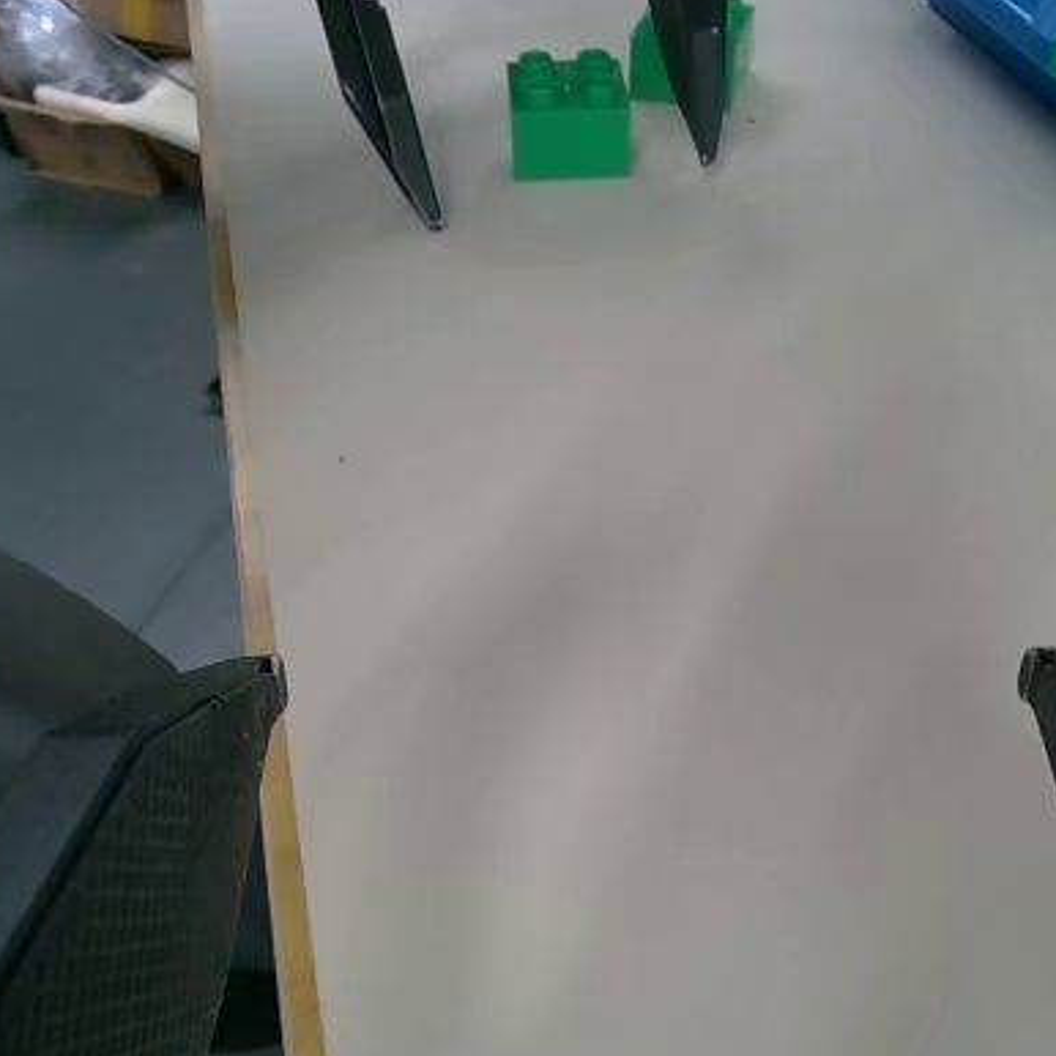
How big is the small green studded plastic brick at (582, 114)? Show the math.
Real size ≈ 3.0 cm
Opposite edges: (513, 118), (631, 112)
Size in the image = √((631 − 513)² + (118 − 112)²) = 118 px
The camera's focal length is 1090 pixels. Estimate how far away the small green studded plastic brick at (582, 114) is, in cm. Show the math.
Depth = focal length × real size ÷ size in the image = 1090 × 3.0 ÷ 118 = 27.7 cm
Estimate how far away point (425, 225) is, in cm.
26.8
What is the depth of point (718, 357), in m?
0.235
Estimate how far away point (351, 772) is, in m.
0.167
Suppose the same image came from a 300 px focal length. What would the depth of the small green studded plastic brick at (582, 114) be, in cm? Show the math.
Depth = focal length × real size ÷ size in the image = 300 × 3.0 ÷ 118 = 7.6 cm
